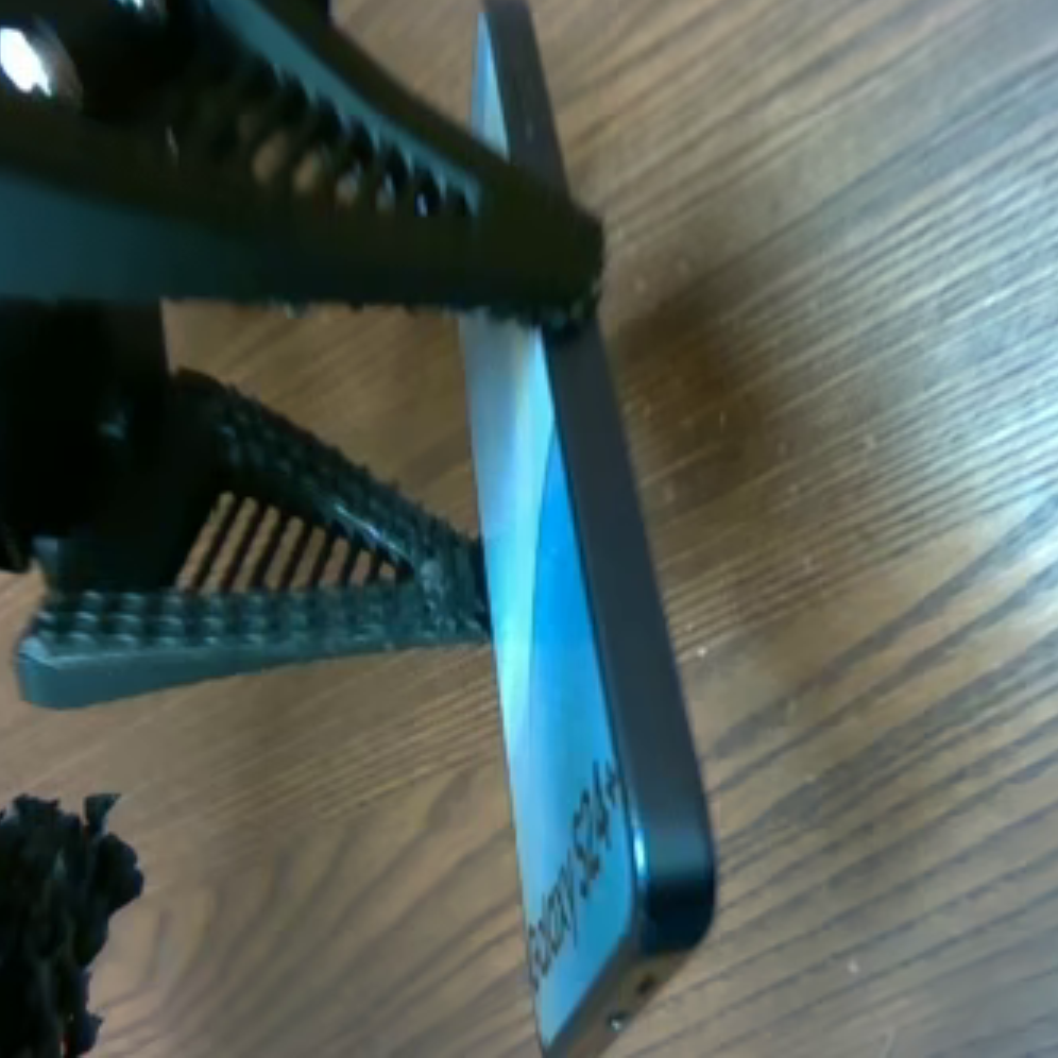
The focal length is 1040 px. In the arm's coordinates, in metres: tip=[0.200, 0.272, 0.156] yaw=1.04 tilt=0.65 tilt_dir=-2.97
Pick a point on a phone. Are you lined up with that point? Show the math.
Phone: at (600, 750)
Spot straight below the gripper: (624, 850)
Offset right in the image ≈ -0.007 m
Offset up in the image ≈ 0.008 m
Image right, in the arm's axes = (cos(yaw), sin(yaw)) = (cos(1.04), sin(1.04)) = (0.506, 0.862)
Image up, in the arm's axes = (-sin(yaw), cos(yaw)) = (-0.862, 0.506)
Move = offset right × image right + offset up × image up = -0.007 × (0.506, 0.862) + 0.008 × (-0.862, 0.506) = (-0.010, -0.002) m
Target = tip + move = (0.200, 0.272) + (-0.010, -0.002) = (0.190, 0.270) m
Length of the move = √((-0.010)² + (-0.002)²) = 0.010 m
Lined up (within 0.02 m)? 0.010 < 0.02, so yes
